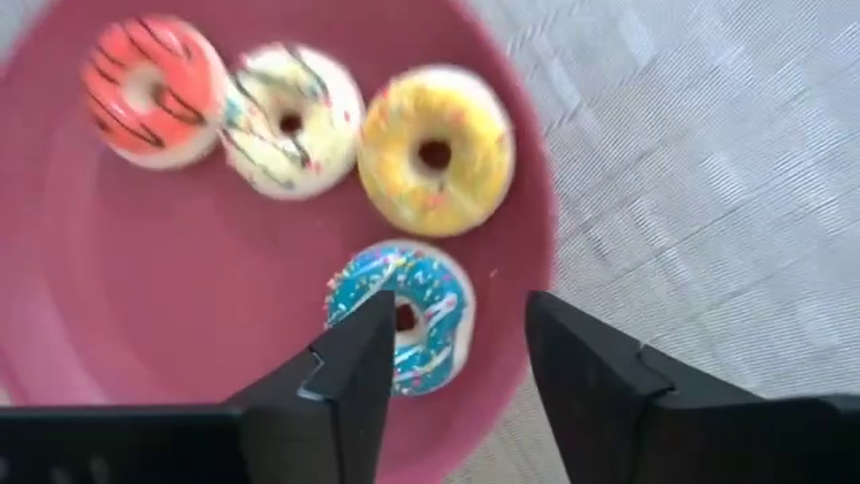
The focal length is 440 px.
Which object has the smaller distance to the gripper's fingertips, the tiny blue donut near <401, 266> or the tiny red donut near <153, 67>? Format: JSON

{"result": "tiny blue donut"}

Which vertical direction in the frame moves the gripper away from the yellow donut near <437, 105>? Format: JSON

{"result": "down"}

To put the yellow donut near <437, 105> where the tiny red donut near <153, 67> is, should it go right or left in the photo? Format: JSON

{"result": "left"}

